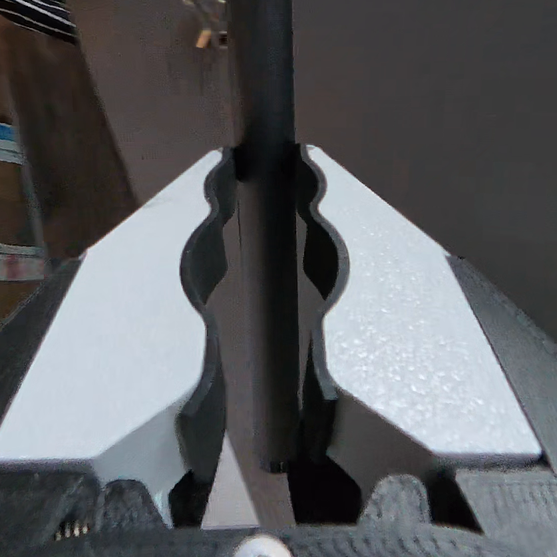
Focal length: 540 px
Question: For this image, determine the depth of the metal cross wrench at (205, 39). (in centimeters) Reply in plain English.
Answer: From where the picture was taken, the metal cross wrench at (205, 39) is about 25.0 centimetres away.

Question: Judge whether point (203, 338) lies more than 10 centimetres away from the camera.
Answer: no

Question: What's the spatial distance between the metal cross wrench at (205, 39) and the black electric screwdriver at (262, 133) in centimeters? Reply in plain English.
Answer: From the metal cross wrench at (205, 39) to the black electric screwdriver at (262, 133) it is 14.6 centimetres.

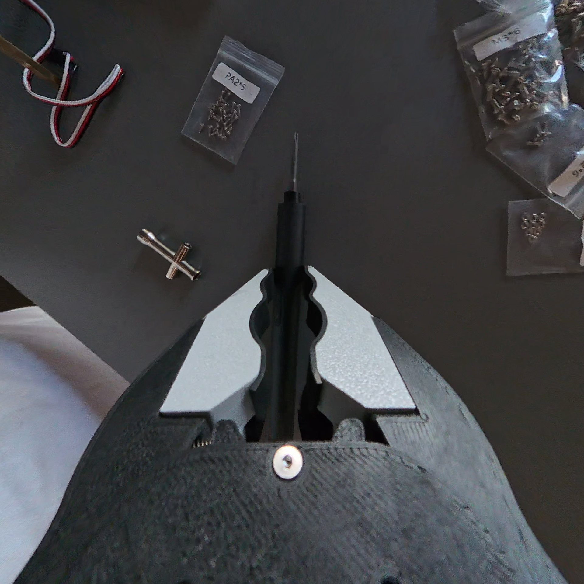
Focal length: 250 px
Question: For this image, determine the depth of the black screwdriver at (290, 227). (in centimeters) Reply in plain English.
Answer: From where the picture was taken, the black screwdriver at (290, 227) is about 13.9 centimetres away.

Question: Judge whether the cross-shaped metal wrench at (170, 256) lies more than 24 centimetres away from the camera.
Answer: no

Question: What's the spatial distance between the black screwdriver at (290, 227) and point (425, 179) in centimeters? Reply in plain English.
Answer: From the black screwdriver at (290, 227) to point (425, 179) it is 8.2 centimetres.

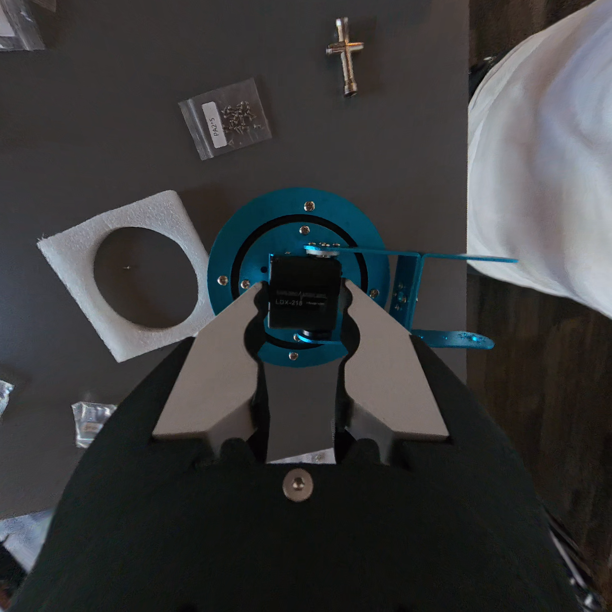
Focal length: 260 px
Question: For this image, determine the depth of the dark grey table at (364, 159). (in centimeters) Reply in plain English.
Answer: From where the picture was taken, the dark grey table at (364, 159) is about 21.9 centimetres away.

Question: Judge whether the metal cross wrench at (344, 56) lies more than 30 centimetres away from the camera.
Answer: no

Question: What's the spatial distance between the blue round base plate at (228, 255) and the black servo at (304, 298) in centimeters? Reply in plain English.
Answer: From the blue round base plate at (228, 255) to the black servo at (304, 298) it is 5.5 centimetres.

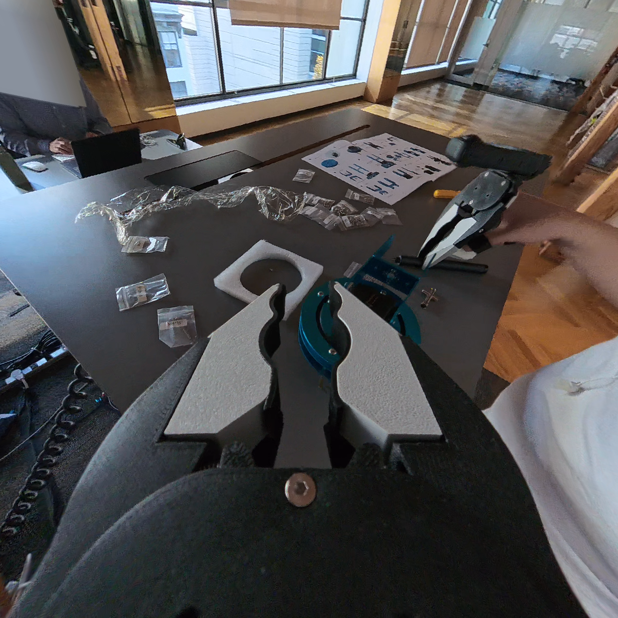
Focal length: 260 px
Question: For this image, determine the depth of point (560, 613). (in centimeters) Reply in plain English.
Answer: From where the picture was taken, point (560, 613) is about 4.0 centimetres away.

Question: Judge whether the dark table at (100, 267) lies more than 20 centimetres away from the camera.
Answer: yes

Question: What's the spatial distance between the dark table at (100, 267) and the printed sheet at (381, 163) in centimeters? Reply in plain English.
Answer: From the dark table at (100, 267) to the printed sheet at (381, 163) it is 67.0 centimetres.

